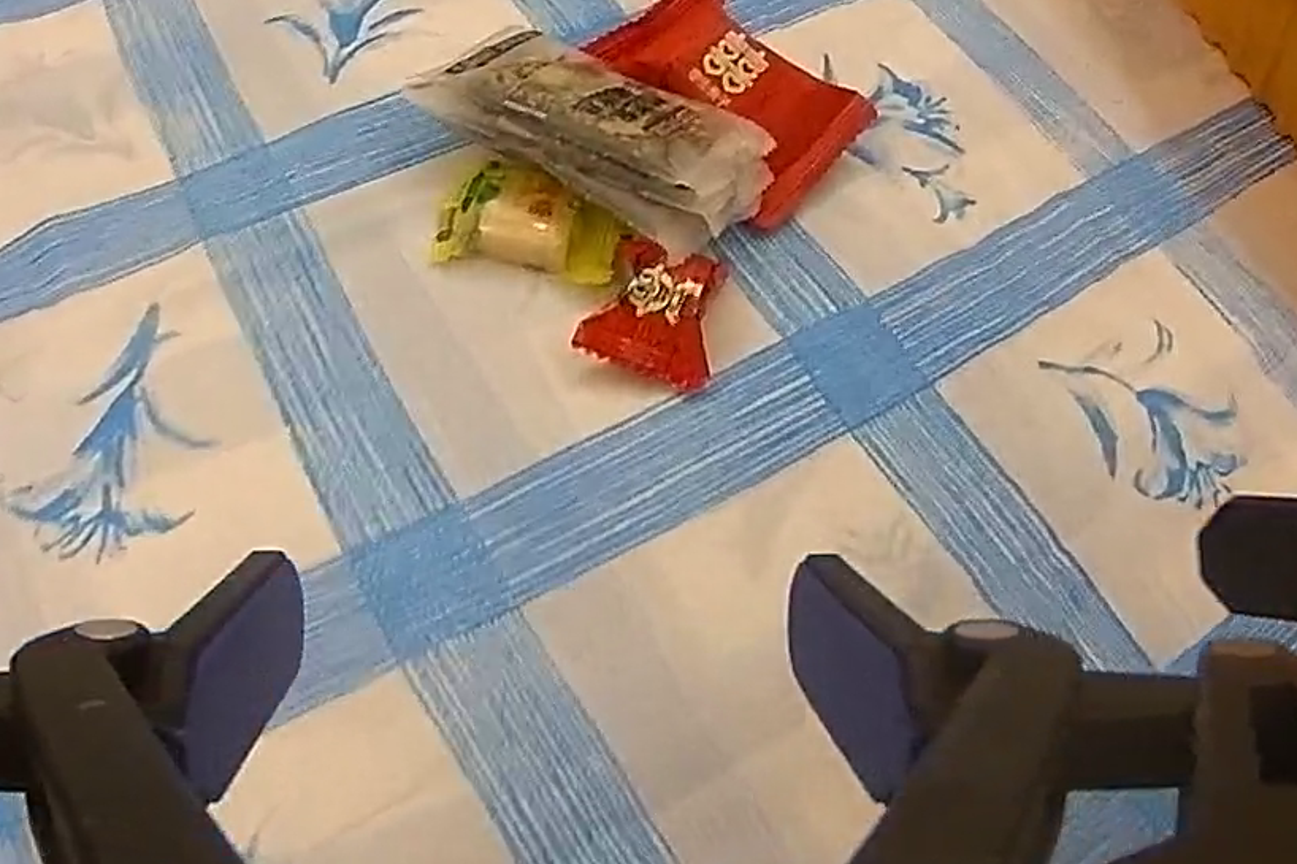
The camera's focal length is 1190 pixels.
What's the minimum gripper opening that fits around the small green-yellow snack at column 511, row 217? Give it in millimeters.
Approximately 24mm
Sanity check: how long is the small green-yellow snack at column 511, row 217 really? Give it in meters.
Approximately 0.046m
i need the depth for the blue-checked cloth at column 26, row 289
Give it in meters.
Approximately 0.284m
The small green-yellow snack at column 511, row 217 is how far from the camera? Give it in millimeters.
Approximately 286mm
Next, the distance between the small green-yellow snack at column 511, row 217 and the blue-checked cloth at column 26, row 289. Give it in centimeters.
Approximately 12.6cm
